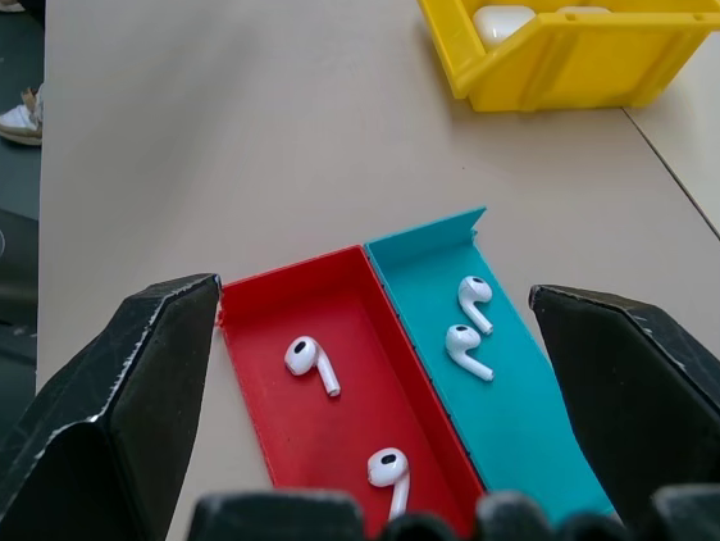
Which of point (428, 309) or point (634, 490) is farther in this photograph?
point (428, 309)

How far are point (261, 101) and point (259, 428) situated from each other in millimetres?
208

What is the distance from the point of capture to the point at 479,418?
23.6cm

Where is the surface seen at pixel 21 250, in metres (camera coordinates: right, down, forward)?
(-0.275, -0.016, 0.397)

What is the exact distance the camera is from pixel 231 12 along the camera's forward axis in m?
0.370

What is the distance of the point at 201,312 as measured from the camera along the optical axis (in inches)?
3.52

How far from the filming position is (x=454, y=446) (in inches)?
8.15

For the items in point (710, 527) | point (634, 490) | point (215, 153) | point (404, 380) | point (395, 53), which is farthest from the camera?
point (395, 53)

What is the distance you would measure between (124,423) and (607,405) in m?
0.069

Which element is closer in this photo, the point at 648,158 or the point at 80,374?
the point at 80,374

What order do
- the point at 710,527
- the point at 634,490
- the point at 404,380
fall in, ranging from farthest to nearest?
the point at 404,380
the point at 634,490
the point at 710,527

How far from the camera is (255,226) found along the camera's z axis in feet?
0.901

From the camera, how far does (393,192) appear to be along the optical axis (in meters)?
0.300

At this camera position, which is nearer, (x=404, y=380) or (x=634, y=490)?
(x=634, y=490)

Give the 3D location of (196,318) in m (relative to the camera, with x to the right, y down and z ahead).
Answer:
(-0.028, 0.008, 0.086)

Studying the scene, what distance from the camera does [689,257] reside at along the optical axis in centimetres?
30.7

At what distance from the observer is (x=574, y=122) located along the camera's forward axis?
0.355 metres

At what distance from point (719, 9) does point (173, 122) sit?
0.353m

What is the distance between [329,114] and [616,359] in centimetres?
28.3

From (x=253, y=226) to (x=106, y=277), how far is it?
0.078m

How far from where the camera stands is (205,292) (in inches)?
3.63

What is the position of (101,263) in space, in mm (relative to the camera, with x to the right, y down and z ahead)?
(-131, -4, 250)

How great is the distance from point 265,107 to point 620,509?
302 mm
